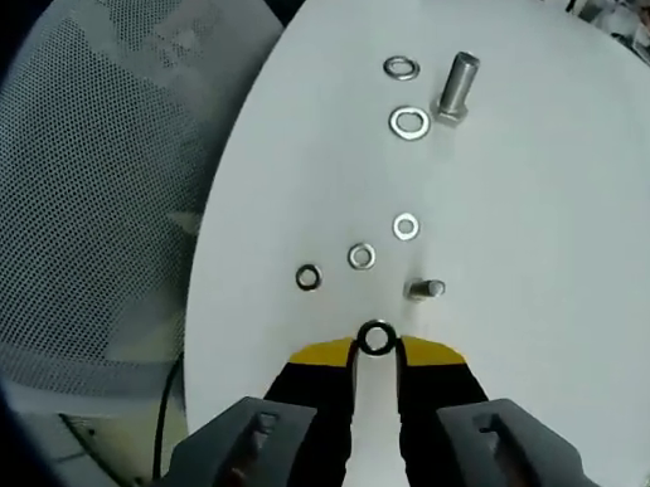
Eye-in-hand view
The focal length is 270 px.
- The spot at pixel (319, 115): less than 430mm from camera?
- Yes
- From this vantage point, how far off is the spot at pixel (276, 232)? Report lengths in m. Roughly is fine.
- 0.20m
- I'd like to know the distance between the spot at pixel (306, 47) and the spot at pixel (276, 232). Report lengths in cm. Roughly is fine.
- 22cm
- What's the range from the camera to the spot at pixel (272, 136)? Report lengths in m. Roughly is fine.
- 0.22m
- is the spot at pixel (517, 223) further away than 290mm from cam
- No
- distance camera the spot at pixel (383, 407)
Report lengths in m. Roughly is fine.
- 0.17m
